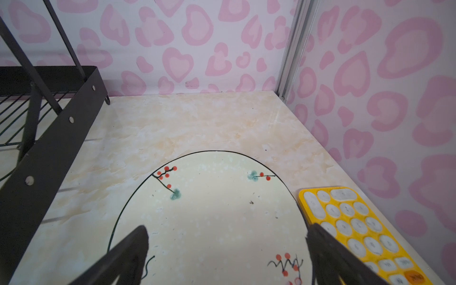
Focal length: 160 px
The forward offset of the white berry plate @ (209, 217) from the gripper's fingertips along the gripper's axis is 7.4 centimeters.
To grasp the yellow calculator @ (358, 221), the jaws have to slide right.
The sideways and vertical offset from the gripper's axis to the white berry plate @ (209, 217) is 1.9 centimeters to the left and 7.4 centimeters down.
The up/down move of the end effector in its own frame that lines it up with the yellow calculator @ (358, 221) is 7.4 centimeters down.
